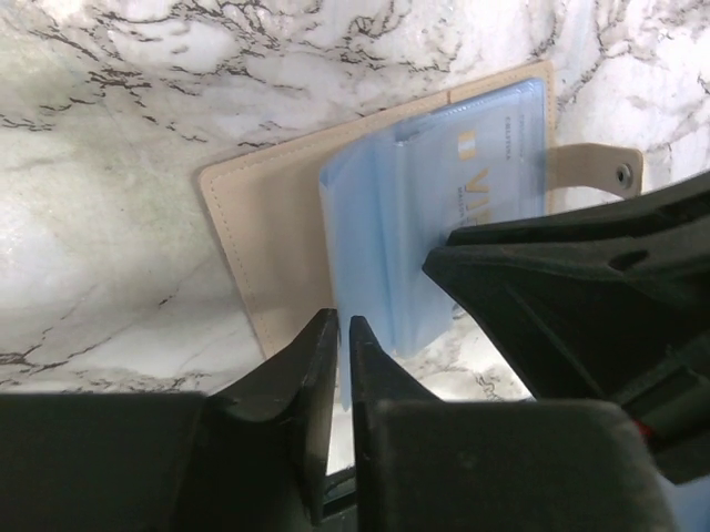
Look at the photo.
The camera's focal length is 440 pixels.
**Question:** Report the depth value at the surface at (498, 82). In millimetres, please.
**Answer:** Estimated at 182 millimetres.

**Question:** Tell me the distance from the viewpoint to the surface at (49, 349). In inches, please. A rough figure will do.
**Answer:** Somewhere near 5 inches.

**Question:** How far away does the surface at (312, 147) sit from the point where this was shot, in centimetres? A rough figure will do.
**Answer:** I'd say 15 centimetres.

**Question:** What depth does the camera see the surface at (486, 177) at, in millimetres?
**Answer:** Maybe 188 millimetres.

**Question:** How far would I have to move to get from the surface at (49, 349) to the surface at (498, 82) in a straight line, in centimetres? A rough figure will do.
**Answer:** 19 centimetres

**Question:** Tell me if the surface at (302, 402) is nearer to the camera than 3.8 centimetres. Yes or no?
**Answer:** No

